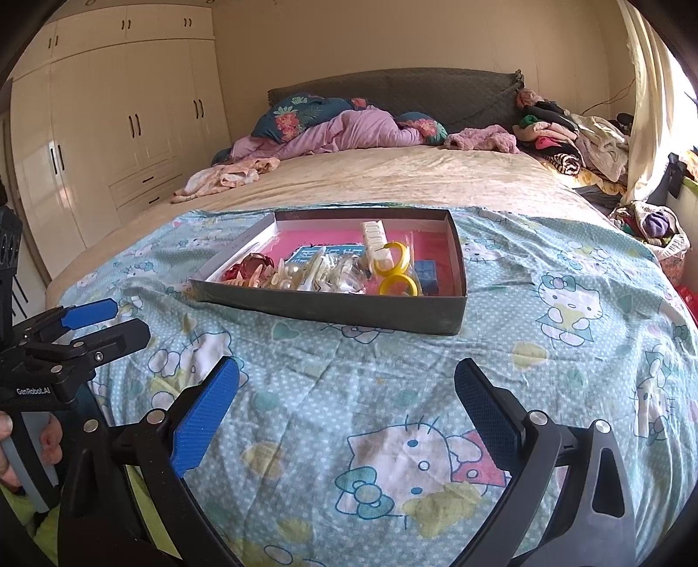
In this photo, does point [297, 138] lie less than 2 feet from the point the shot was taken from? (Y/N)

N

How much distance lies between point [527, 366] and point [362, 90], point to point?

7.3 feet

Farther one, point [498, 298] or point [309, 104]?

point [309, 104]

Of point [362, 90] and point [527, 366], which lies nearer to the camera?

point [527, 366]

